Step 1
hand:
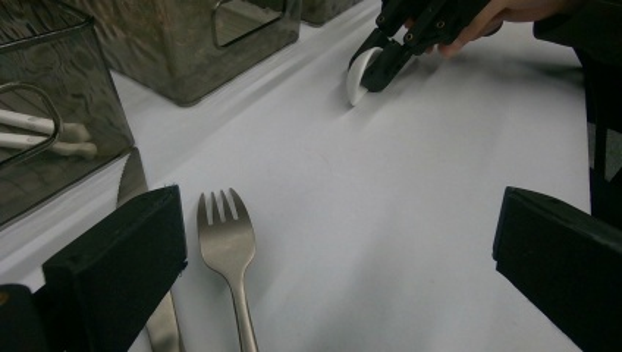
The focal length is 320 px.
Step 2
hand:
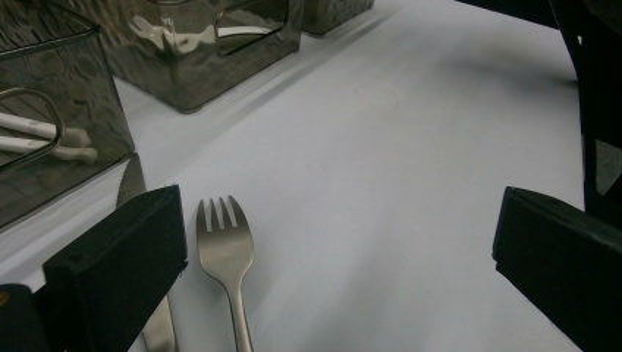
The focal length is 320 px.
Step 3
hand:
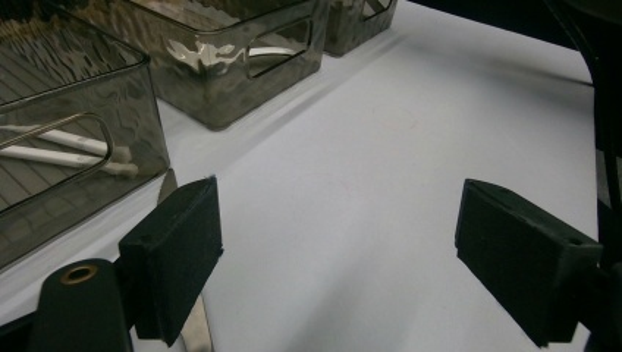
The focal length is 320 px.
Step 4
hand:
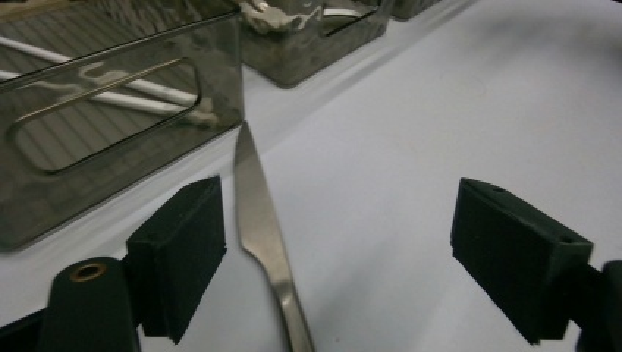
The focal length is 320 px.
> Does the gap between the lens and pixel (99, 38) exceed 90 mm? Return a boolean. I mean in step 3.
true
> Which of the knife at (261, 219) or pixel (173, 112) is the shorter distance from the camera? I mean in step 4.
It's the knife at (261, 219).
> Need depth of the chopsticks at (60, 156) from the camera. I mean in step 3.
I'd say 197 mm.
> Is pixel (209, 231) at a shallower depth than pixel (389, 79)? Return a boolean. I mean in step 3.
true
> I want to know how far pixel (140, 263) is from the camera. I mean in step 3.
Estimated at 66 mm.
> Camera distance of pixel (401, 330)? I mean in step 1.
Somewhere near 143 mm.
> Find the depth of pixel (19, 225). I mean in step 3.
Its depth is about 150 mm.
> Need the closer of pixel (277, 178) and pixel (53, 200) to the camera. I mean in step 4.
The nearer one is pixel (53, 200).
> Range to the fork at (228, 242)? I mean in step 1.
142 mm or so.
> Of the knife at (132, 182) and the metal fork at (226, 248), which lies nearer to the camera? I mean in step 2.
the metal fork
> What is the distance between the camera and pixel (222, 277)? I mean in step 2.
I'd estimate 134 mm.
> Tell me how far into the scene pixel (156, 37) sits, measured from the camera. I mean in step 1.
196 mm.
